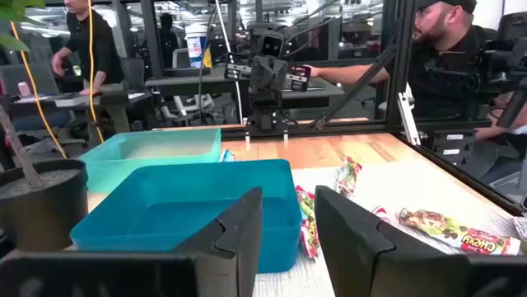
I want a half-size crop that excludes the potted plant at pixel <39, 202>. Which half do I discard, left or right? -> left
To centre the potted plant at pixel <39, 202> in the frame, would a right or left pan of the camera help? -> left
